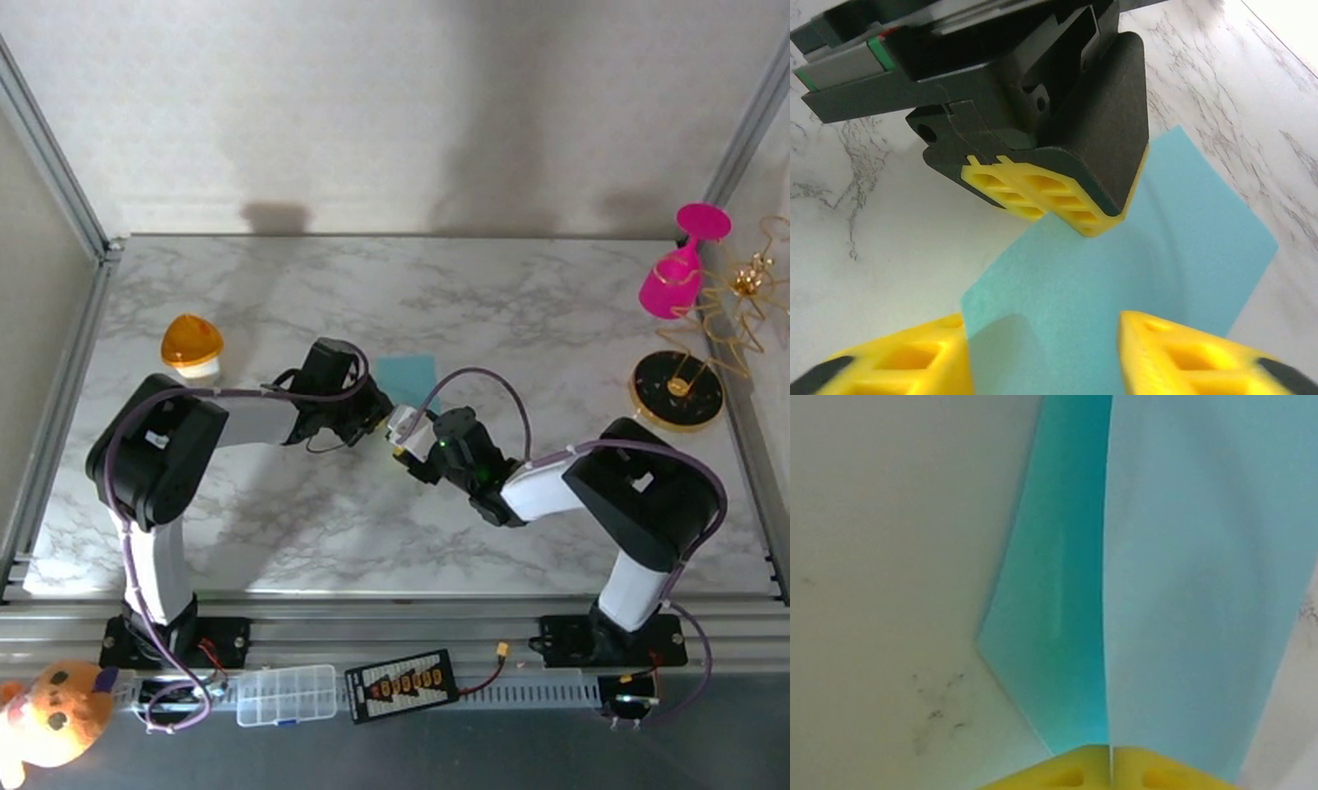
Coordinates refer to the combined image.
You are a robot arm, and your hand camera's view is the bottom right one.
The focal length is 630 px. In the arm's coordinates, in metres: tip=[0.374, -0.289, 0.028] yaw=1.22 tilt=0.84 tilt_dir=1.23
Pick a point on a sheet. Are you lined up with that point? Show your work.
Sheet: pixel (1253, 445)
Where the gripper would land if lowered vertically: (1045, 734)
Error right in the picture ≈ 0.054 m
Error up in the picture ≈ 0.038 m
Picture right, in the arm's axes = (cos(yaw), sin(yaw)) = (cos(1.22), sin(1.22)) = (0.344, 0.939)
Picture up, in the arm's axes = (-sin(yaw), cos(yaw)) = (-0.939, 0.344)
Move = error right * picture right + error up * picture up = 0.054 * (0.344, 0.939) + 0.038 * (-0.939, 0.344) = (-0.017, 0.064) m
New position = tip + move = (0.374, -0.289) + (-0.017, 0.064) = (0.357, -0.225) m
Length of the move = sqrt((-0.017)^2 + 0.064^2) = 0.066 m
Lined up (within 0.02 m)? 0.066 >= 0.02, so no
